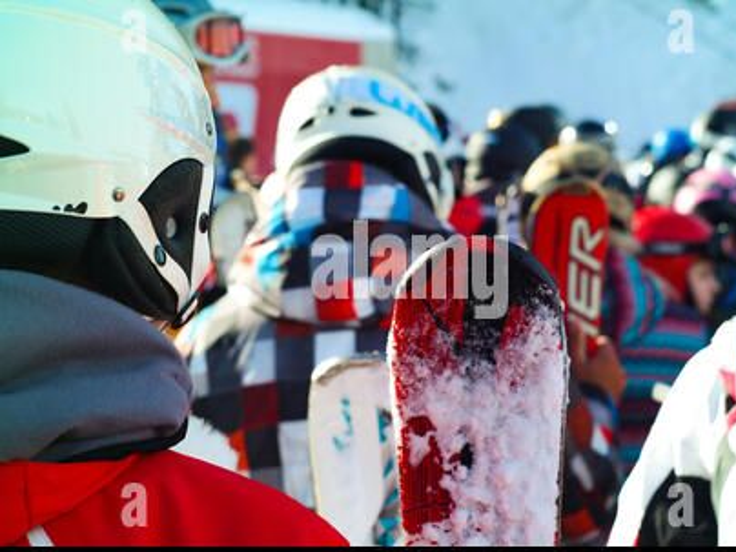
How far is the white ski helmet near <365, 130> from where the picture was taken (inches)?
80.6in.
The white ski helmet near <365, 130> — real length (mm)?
260mm.
